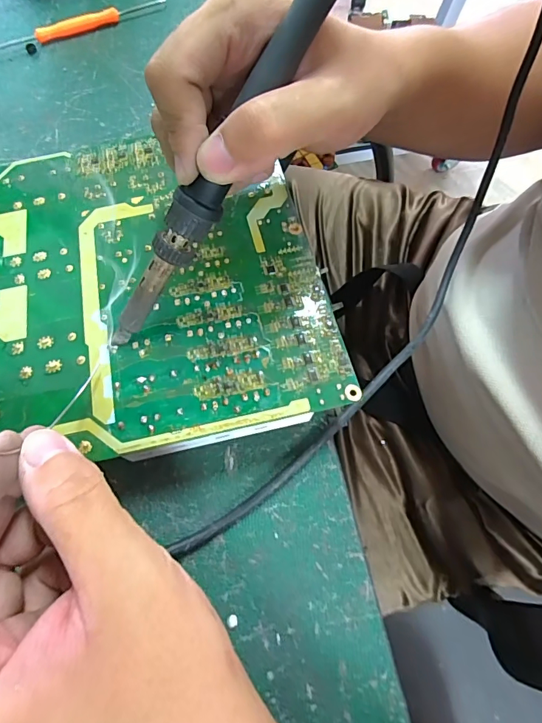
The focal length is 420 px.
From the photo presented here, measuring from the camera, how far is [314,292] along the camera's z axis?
226 mm

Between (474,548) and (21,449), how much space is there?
1.269 feet

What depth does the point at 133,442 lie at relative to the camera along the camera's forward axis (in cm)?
20.1

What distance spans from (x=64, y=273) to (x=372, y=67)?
18.5 centimetres

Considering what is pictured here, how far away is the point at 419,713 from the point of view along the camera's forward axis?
903mm

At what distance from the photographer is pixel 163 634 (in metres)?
0.128

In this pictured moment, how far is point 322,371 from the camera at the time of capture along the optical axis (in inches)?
8.45

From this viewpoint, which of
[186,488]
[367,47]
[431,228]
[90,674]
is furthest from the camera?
[431,228]

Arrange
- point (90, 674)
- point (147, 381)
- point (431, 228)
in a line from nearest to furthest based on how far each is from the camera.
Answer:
point (90, 674), point (147, 381), point (431, 228)

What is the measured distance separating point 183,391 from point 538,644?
0.298 metres

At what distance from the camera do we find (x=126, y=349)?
0.692 feet

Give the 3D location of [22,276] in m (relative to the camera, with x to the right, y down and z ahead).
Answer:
(-0.142, -0.049, 0.219)

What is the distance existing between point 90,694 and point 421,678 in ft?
3.211

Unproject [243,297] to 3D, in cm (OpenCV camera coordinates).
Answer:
(-1.5, -3.7, 22.3)

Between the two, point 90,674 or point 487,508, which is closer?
point 90,674

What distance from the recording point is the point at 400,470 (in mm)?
438

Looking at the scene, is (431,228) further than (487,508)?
Yes

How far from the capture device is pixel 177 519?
227 millimetres

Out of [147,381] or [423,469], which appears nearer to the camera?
[147,381]

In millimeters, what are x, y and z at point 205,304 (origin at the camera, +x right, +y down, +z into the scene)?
(-36, -32, 220)

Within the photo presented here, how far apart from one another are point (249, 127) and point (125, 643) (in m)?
0.158

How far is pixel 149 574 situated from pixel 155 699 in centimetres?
2.6

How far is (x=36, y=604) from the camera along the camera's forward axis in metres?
0.165
